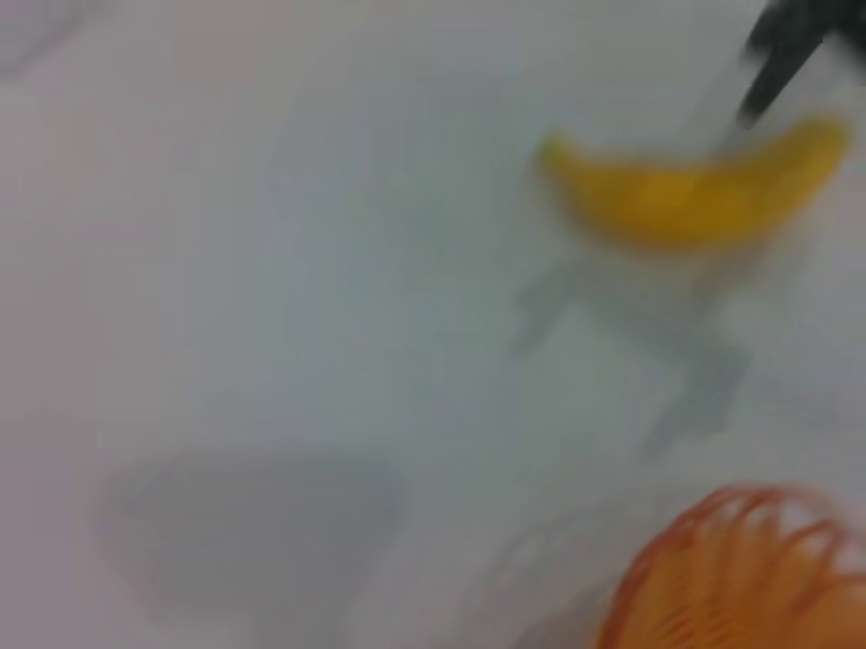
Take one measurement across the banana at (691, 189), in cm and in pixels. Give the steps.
Physical span ≈ 14.8 cm
Endpoints: (568, 200), (828, 178)
Span in pixels = √((828 − 568)² + (200 − 178)²) = 261 px
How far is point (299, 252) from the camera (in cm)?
40.9
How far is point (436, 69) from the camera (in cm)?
51.0
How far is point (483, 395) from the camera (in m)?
0.372
